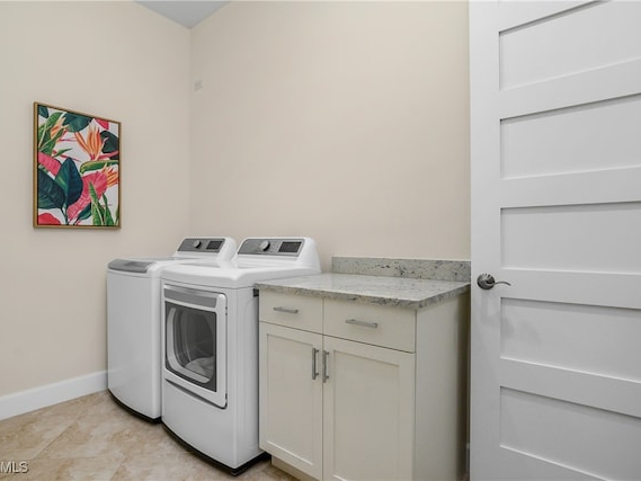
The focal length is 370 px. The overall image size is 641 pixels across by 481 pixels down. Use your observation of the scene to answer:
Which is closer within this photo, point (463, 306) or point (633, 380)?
point (633, 380)

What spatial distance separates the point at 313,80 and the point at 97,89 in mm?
1628

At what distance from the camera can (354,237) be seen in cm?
224

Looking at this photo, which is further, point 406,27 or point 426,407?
point 406,27

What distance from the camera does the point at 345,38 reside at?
227 cm

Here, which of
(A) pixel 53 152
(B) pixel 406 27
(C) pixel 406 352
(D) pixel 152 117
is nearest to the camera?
(C) pixel 406 352

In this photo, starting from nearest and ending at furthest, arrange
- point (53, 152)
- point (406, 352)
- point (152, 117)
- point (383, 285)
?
point (406, 352) → point (383, 285) → point (53, 152) → point (152, 117)

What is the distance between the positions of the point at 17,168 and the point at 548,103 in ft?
9.62

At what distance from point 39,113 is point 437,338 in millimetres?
2753

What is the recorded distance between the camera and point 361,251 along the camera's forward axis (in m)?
2.21

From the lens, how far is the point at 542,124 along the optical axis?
148 centimetres

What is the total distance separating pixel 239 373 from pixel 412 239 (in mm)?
1115

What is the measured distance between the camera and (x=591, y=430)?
1385mm

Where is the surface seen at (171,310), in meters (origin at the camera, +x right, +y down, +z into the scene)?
(-0.83, 0.39, 2.04)

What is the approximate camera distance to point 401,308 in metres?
1.31

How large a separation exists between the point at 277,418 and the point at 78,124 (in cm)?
239

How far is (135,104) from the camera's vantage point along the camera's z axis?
2.93 metres

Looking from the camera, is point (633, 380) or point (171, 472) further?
point (171, 472)

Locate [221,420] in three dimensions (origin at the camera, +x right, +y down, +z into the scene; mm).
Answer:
(-465, 845, 1716)

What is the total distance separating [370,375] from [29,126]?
8.54ft

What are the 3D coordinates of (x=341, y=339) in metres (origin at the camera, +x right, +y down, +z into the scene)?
(0.08, 0.39, 1.47)

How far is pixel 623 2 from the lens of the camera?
4.37ft

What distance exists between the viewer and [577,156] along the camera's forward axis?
142 centimetres
